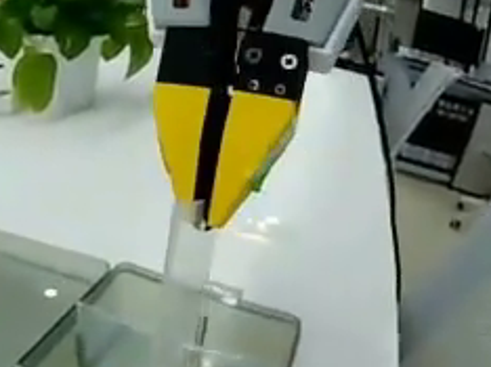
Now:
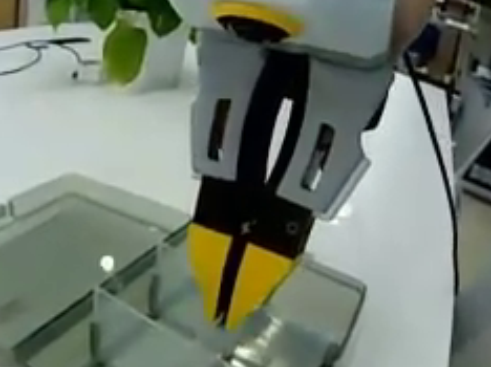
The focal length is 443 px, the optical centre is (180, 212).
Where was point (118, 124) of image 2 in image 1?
[34, 158]
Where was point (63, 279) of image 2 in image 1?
out of view
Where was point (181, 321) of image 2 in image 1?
out of view
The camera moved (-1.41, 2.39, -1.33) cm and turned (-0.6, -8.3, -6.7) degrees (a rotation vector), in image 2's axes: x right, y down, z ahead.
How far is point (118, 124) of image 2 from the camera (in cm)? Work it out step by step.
In image 1: (34, 158)
Lens distortion: too large to triangulate
Depth by eye ~ 54.8 cm
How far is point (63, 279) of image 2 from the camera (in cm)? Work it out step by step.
In image 1: out of view, so can't triangulate
Depth by eye ~ 24.3 cm
